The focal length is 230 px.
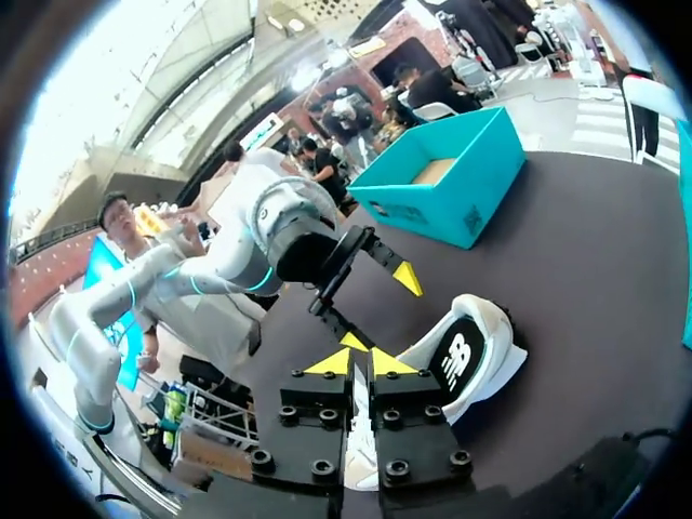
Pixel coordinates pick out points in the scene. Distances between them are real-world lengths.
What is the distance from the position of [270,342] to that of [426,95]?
195.2 cm

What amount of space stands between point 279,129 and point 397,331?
23.258 feet

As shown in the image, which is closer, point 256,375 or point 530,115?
point 256,375

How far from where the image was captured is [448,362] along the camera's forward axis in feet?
0.70

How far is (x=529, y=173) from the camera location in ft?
1.17

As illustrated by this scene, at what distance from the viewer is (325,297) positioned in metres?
0.29

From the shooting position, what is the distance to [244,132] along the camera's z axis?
17.146 feet

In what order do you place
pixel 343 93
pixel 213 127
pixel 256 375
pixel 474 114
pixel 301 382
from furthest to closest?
pixel 213 127 > pixel 343 93 > pixel 256 375 > pixel 474 114 > pixel 301 382

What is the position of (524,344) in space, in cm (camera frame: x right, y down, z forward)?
(19.9, 9.5, 21.4)

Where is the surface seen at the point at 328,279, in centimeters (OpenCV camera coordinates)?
(-4.4, 1.7, 29.2)

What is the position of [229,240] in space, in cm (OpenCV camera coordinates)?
(-22.4, -4.3, 33.8)

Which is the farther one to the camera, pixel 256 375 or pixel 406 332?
pixel 256 375

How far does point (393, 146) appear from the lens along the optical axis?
0.62m

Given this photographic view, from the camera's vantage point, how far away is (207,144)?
474.0 centimetres

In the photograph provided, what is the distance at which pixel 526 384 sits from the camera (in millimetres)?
183

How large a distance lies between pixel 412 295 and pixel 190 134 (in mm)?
6894

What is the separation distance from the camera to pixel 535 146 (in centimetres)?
139.3

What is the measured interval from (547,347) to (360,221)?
26.41 inches

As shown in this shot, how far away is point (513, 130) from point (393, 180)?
0.39 m

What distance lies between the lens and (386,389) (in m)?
0.07

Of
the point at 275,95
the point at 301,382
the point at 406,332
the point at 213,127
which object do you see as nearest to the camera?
the point at 301,382

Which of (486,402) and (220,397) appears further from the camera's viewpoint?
(220,397)

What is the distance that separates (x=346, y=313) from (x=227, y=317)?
648 millimetres
